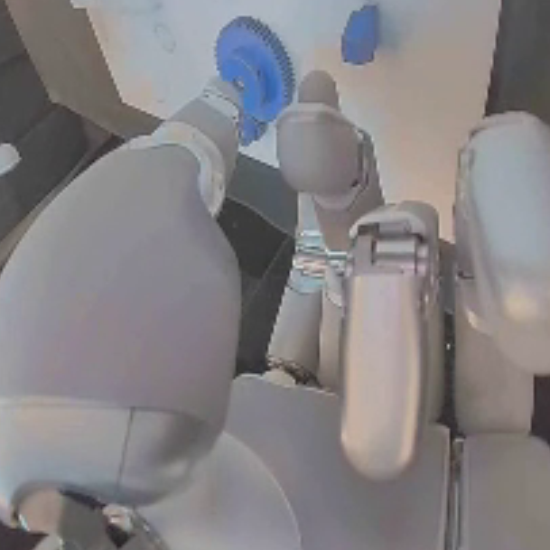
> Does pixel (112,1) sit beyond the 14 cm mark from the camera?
Yes
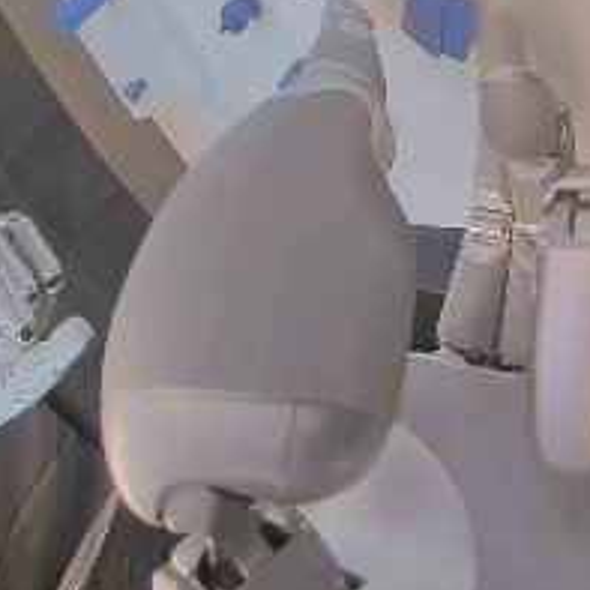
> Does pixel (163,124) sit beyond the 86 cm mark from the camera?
No
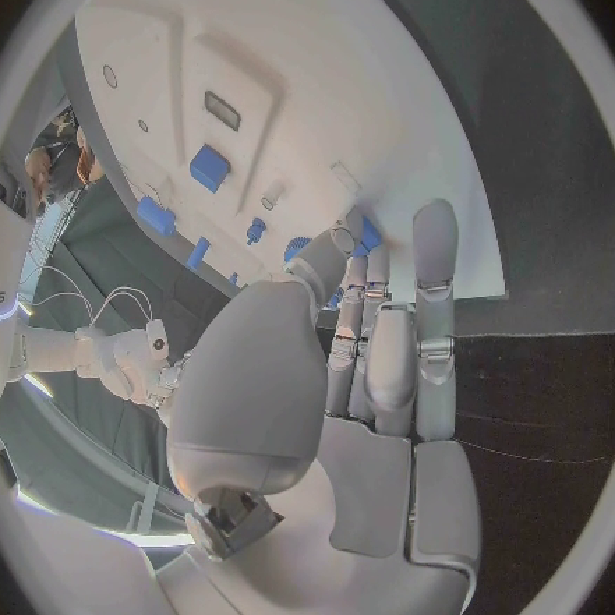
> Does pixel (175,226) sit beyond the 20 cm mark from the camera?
Yes
